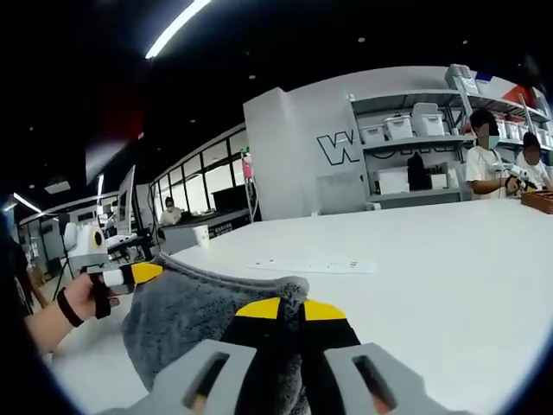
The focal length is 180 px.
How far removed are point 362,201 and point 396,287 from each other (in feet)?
5.291

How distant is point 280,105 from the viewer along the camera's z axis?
2385 millimetres

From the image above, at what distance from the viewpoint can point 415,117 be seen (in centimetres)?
138.7

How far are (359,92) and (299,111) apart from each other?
973 millimetres

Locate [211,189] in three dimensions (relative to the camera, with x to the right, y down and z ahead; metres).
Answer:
(-1.896, -0.664, 4.263)

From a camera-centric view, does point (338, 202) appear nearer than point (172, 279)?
No

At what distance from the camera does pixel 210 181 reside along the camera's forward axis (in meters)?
4.226

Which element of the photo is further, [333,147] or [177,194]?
[177,194]

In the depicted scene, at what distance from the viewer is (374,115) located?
6.577 feet

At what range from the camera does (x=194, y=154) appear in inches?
169.96

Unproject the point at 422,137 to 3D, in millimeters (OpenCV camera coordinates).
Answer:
(1385, -808, 1345)

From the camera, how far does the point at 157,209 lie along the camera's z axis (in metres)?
5.337

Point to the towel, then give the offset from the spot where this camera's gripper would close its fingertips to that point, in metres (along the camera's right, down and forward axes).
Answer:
(185,316), offset (-0.110, 0.041, 0.009)

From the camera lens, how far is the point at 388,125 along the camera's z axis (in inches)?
59.80

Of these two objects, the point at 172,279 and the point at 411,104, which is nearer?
the point at 172,279

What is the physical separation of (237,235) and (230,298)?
2.337 feet

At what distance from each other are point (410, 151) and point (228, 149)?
355.5cm

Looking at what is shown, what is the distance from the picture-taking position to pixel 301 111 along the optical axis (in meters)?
2.482
